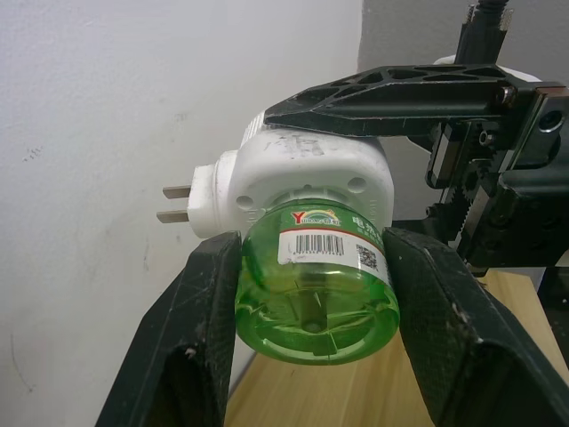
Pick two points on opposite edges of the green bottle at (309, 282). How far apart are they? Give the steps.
Actual size ~ 3.5 cm
Endpoints: (238, 282), (389, 282)
Size in the image = 389 - 238 = 151 px
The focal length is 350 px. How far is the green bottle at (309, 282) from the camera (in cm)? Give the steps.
Depth = focal length * actual size / size in the image = 350 * 3.5 / 151 = 8.1 cm
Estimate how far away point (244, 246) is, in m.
0.09
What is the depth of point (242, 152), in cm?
10.6
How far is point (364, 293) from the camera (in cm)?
7.7
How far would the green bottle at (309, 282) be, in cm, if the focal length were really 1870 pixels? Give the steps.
Depth = focal length * actual size / size in the image = 1870 * 3.5 / 151 = 43.3 cm
